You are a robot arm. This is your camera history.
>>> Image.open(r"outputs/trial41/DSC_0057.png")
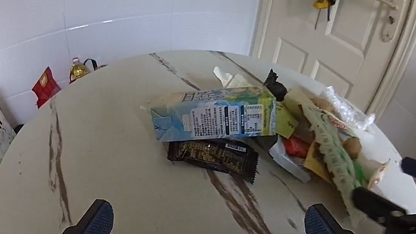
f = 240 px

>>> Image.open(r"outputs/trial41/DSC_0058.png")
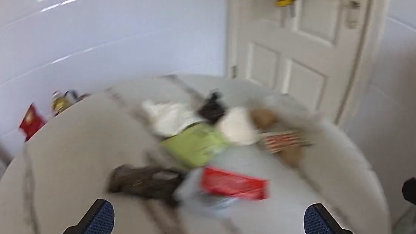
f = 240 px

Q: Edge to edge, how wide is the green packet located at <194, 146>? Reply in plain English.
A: Edge to edge, the green packet located at <194, 146> spans 6.8 centimeters.
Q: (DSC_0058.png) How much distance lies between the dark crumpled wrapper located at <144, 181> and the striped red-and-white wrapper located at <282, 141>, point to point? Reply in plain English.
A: Measured in 3D, the distance from the dark crumpled wrapper located at <144, 181> to the striped red-and-white wrapper located at <282, 141> is 20.4 centimeters.
